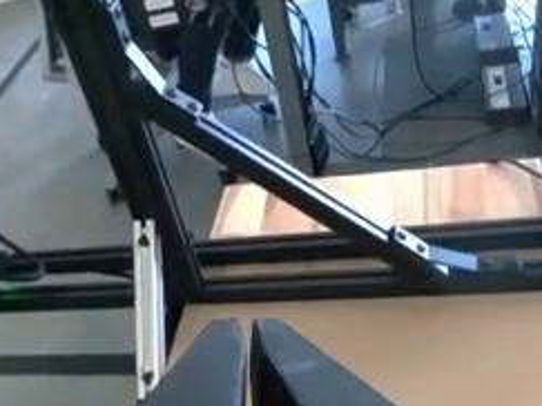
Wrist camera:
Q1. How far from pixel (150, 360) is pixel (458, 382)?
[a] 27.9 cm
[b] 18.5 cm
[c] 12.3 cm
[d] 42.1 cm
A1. [a]

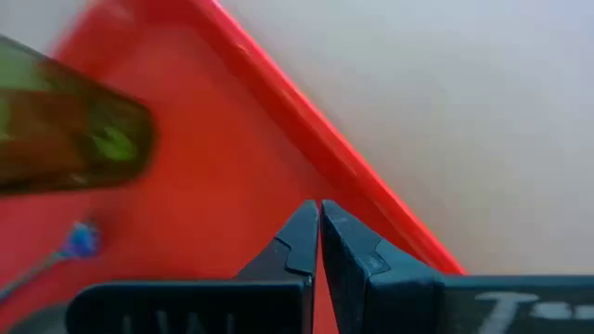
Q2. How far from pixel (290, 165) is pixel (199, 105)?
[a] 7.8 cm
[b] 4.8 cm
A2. [a]

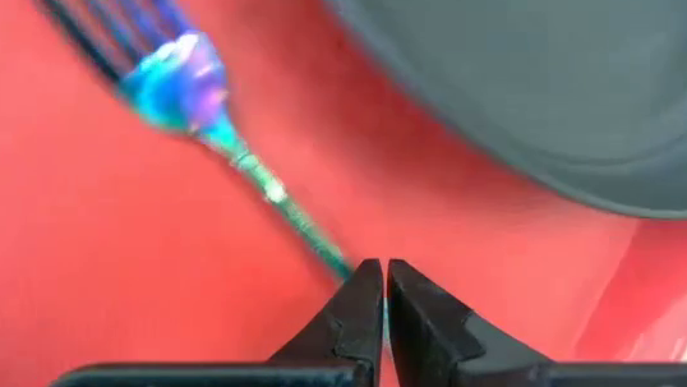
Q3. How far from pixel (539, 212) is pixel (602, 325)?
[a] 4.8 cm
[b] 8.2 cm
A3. [a]

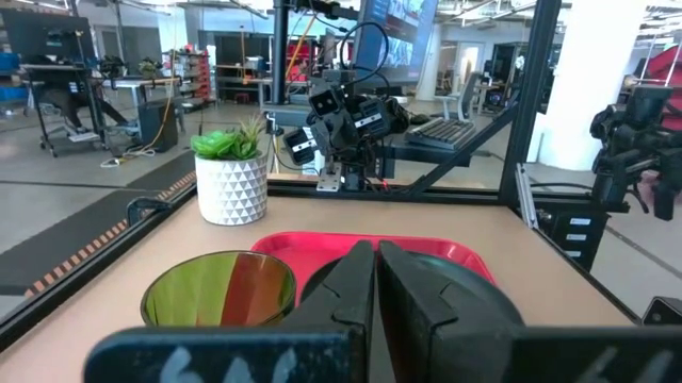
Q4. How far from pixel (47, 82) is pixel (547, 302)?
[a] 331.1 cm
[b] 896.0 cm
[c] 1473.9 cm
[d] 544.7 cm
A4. [d]

